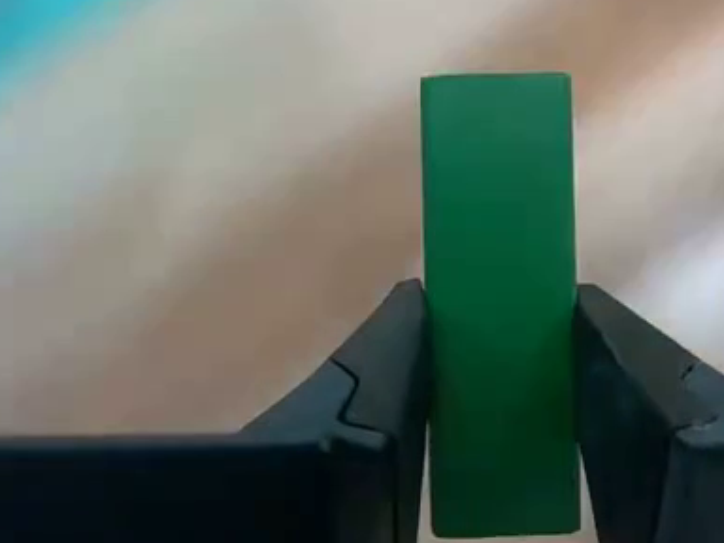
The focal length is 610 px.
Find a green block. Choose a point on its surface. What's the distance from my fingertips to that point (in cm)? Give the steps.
Where the fingertips would meet: at (496, 318), depth ≈ 11.0 cm
Green block: at (496, 114), depth ≈ 9.8 cm
Forward = object depth − fingertip depth = 9.8 − 11.0 = -1.2 cm
Right of the fingertips ≈ -0.1 cm
Down from the fingertips ≈ -3.5 cm
Total distance = √(forward² + right² + down²) = √((-1.2)² + (-0.1)² + (-3.5)²) = 3.7 cm
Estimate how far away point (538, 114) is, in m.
0.10
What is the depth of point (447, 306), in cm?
9.6
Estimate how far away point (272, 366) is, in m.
0.16
